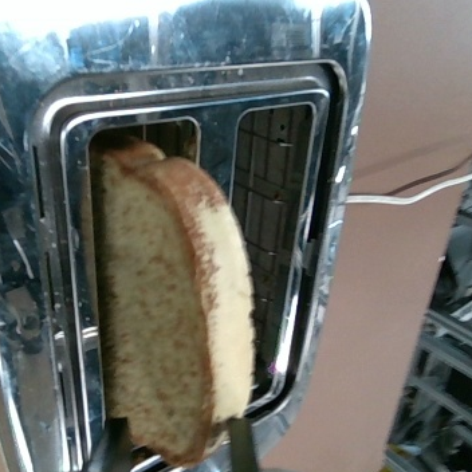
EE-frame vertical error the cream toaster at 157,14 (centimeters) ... up by 12.4
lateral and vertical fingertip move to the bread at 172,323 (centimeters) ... left by 0.2, up by 4.0
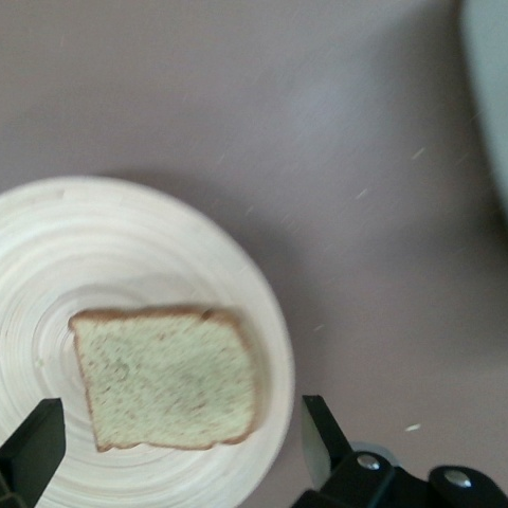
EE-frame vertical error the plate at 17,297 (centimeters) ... up by 0.5
